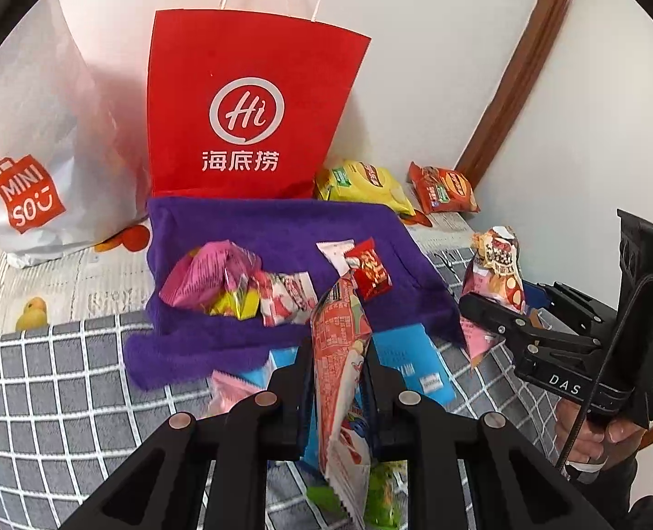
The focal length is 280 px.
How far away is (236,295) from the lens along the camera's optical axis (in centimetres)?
23.9

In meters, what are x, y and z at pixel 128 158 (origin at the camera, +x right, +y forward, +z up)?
(-0.246, 0.269, 0.134)

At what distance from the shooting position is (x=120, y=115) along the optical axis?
255mm

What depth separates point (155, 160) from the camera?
0.268 metres

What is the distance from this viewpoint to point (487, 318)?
16.1 centimetres

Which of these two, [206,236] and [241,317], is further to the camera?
[206,236]

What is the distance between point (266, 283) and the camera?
0.275 meters

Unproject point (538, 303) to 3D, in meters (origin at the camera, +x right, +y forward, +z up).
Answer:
(0.176, 0.183, -0.031)

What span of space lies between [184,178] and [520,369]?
1.229 ft

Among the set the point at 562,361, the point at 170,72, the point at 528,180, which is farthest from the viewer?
the point at 528,180

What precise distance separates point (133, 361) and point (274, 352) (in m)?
0.124

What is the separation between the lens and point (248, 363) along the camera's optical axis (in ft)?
0.740

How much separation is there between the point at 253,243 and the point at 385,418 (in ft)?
1.008

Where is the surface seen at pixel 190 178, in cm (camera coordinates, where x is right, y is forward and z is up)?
(-16.9, 30.8, 10.7)

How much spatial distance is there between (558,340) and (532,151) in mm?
601

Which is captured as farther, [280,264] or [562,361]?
[280,264]

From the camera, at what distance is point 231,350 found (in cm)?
21.7

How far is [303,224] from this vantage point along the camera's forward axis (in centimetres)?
39.0

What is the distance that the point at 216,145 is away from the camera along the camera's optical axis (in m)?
0.290

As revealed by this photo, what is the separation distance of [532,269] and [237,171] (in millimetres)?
658

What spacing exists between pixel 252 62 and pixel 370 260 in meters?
0.263

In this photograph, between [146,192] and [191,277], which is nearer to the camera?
[191,277]

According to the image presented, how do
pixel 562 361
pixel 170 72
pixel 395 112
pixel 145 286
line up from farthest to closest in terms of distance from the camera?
pixel 395 112 → pixel 145 286 → pixel 170 72 → pixel 562 361
